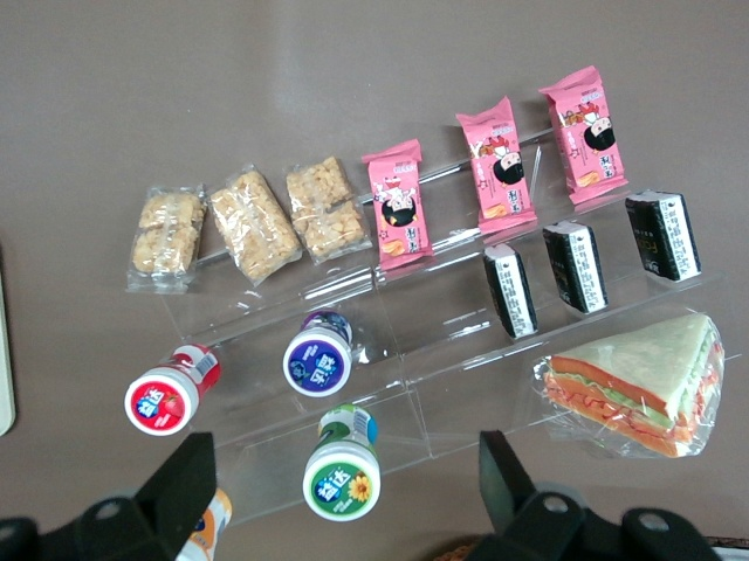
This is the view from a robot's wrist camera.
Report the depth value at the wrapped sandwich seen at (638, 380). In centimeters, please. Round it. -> 30 cm
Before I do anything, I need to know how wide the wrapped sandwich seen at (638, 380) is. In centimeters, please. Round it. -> 12 cm
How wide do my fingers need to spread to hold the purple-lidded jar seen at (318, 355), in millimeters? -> 53 mm
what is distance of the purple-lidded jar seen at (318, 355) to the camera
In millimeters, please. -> 360 mm
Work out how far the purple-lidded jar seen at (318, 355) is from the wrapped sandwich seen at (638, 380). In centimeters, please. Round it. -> 23 cm
